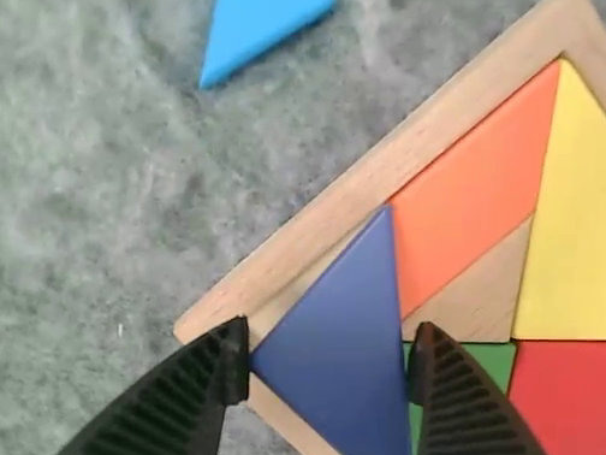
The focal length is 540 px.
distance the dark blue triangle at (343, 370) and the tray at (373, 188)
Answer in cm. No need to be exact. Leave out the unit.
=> 4
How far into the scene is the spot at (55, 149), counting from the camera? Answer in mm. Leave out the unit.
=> 126
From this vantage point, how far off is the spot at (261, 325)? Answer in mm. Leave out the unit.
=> 136
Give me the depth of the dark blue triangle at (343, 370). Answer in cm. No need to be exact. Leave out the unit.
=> 12
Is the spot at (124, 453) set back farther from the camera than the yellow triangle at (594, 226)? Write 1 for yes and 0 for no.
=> 0
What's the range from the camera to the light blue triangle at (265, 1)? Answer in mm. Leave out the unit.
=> 117
